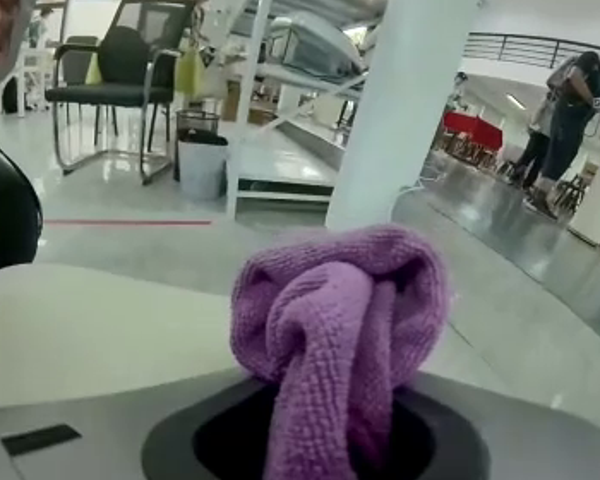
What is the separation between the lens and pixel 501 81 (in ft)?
16.408

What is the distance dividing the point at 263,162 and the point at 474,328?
115.0cm

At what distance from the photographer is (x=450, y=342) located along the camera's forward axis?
70.1 centimetres

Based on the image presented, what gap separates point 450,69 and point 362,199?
62.5 centimetres

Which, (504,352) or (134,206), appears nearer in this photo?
(504,352)

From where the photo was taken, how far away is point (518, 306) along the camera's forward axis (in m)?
0.548

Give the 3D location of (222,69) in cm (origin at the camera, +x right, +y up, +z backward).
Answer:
(-71.7, 149.6, -202.6)

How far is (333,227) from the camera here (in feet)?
3.788

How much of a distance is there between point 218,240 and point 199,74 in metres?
1.810

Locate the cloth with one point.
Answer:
(336, 333)

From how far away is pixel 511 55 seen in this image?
14.716 feet

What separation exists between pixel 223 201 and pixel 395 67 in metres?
0.934

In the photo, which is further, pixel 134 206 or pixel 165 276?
pixel 134 206

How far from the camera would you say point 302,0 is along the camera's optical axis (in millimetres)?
1037

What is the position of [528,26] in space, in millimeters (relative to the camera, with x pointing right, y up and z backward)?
(5506, 5355, -3803)

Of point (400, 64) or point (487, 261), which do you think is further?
point (400, 64)

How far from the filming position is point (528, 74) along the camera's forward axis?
13.650ft

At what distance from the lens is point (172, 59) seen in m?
1.160
